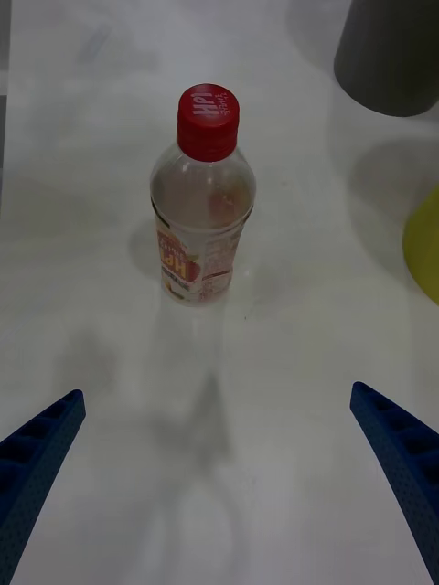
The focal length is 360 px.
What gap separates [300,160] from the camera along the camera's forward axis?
429 millimetres

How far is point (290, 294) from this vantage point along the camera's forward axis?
1.201 feet

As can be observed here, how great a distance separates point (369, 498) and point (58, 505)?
0.257 m

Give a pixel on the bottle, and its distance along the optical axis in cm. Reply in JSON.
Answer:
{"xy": [201, 214], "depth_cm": 21.1}

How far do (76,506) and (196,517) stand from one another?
0.312ft

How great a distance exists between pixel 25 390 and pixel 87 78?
1.245ft

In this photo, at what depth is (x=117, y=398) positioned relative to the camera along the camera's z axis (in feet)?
1.027

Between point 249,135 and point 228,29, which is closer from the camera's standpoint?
point 249,135

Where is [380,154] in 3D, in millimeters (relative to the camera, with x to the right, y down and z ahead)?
(205, -177, 445)

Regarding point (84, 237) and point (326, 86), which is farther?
point (326, 86)

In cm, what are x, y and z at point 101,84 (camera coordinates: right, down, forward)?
(-14.2, -26.2, 44.2)

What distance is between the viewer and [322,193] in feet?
1.361

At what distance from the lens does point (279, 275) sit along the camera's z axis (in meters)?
0.373

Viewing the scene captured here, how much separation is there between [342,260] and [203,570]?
1.019ft

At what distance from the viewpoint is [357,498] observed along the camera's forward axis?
304 millimetres

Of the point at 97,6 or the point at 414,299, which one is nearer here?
the point at 414,299

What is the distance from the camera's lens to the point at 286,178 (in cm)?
41.8

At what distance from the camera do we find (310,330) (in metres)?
0.355
